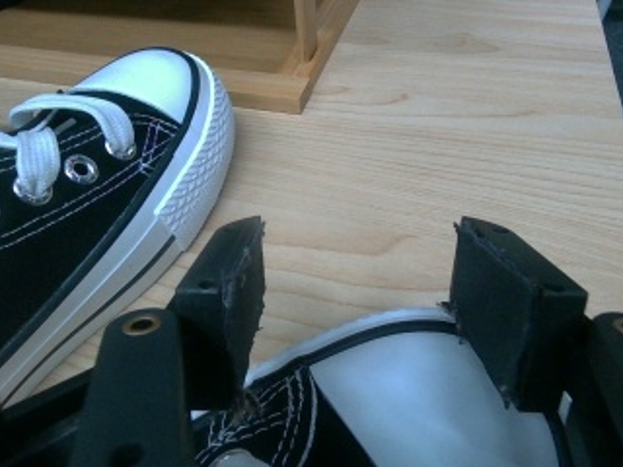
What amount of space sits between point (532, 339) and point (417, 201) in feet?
0.385

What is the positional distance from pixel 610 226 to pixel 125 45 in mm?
293

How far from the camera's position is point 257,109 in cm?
22.9

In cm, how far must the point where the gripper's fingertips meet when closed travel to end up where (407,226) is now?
6.9

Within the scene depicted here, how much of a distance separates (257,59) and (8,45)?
0.545 feet

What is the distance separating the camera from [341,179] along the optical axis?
19.3cm

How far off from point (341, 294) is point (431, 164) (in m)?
0.081

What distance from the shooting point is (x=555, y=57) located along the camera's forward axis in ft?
0.809

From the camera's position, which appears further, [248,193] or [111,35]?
[111,35]

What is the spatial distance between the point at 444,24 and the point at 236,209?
20.0 cm

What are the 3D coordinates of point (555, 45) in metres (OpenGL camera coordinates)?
(0.149, 0.115, -0.255)

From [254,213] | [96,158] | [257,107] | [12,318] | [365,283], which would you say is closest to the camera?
[12,318]

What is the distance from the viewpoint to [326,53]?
10.02 inches

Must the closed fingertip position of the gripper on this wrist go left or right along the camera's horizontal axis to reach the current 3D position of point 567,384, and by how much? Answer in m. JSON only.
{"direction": "right", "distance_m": 0.033}

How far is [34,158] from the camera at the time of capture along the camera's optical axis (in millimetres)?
123

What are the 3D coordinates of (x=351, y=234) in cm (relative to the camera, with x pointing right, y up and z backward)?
(1.6, 0.0, -17.3)

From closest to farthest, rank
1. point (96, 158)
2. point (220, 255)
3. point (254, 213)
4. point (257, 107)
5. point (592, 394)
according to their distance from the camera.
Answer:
point (592, 394) → point (220, 255) → point (96, 158) → point (254, 213) → point (257, 107)

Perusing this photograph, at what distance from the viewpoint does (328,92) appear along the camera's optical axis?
236 mm

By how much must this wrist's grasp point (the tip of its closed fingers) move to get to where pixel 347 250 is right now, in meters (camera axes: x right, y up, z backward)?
(0.004, 0.000, -0.056)

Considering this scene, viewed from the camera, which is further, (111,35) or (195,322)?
(111,35)

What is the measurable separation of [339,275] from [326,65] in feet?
0.492

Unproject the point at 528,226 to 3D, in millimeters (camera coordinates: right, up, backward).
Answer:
(88, 3, -170)

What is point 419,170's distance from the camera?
194 millimetres

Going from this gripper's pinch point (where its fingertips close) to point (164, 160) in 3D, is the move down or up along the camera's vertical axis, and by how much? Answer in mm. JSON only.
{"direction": "up", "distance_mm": 32}

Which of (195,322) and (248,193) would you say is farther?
(248,193)

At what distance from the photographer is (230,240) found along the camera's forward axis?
9.4cm

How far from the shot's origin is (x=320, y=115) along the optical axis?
22.4cm
